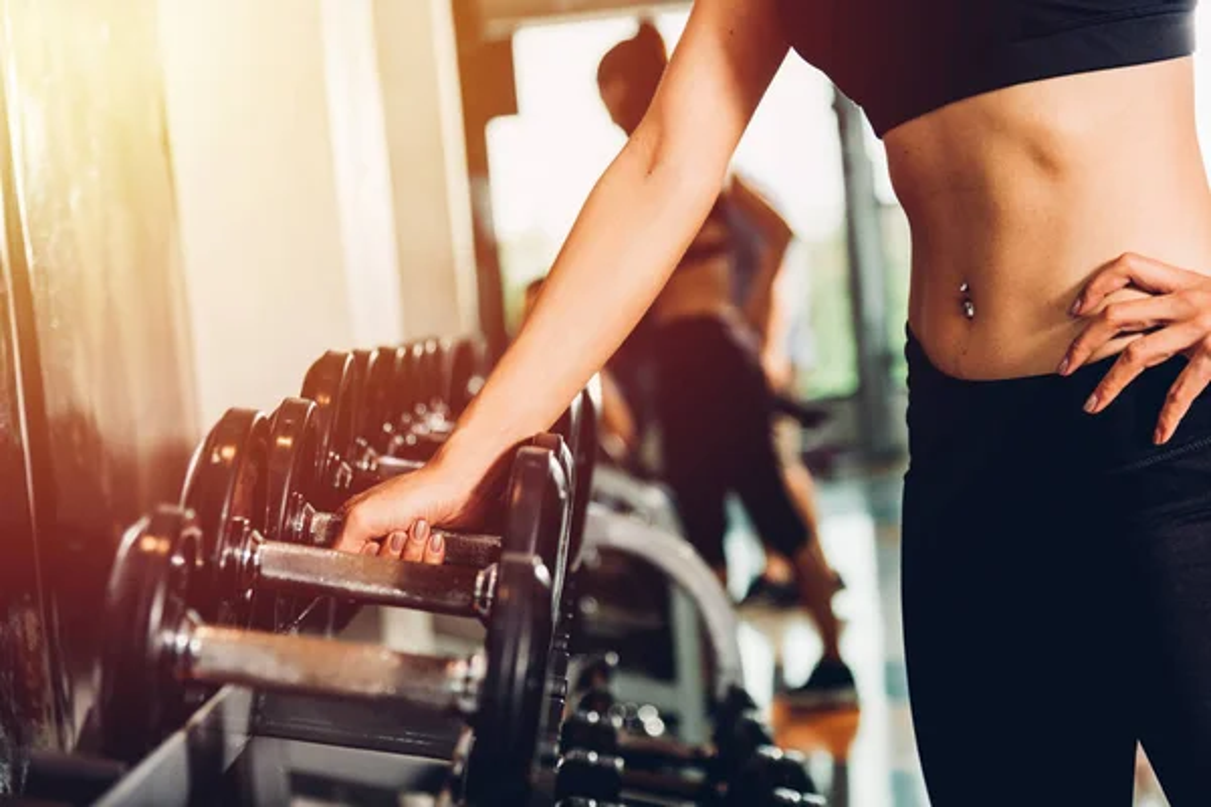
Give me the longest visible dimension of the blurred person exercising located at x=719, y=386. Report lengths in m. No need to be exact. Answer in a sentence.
Based on the photo, the length of the blurred person exercising located at x=719, y=386 is estimated at 1.5 m.
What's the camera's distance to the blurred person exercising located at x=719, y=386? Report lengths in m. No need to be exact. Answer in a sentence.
The blurred person exercising located at x=719, y=386 is at a depth of 4.3 m.
